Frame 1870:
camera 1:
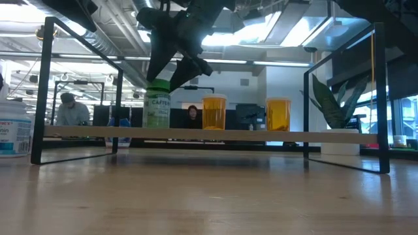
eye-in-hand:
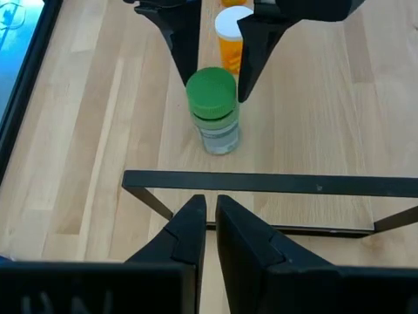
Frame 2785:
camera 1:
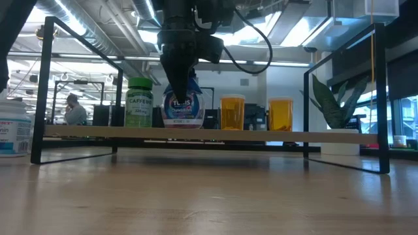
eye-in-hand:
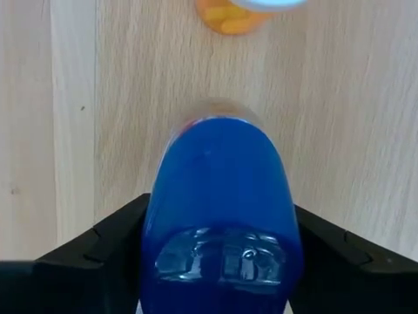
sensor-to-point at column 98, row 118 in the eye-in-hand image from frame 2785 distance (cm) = 14.8
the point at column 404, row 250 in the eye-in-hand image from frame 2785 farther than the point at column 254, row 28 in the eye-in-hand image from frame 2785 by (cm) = 4.1
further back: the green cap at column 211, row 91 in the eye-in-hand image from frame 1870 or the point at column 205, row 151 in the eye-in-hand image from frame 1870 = point at column 205, row 151 in the eye-in-hand image from frame 1870
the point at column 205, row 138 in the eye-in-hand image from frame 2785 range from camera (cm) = 8.1
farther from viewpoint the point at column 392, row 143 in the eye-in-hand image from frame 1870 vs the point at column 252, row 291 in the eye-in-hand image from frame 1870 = point at column 392, row 143 in the eye-in-hand image from frame 1870
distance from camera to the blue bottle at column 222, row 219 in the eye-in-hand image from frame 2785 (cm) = 6.7
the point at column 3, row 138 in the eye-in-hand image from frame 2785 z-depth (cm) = 18.4
